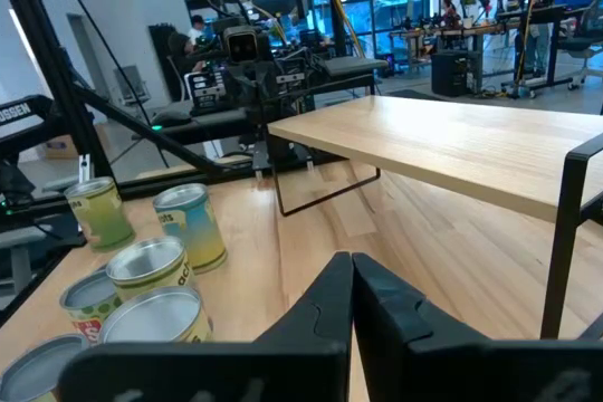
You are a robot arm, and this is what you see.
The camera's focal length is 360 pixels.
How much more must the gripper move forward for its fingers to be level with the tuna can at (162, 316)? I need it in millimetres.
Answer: 104 mm.
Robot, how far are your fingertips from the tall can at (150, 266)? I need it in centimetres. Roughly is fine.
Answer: 25 cm.
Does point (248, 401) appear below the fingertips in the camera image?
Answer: Yes.
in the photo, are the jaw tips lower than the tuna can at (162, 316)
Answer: No.
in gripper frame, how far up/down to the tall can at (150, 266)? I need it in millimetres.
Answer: Down: 102 mm.
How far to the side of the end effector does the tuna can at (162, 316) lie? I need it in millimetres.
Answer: Left: 116 mm.
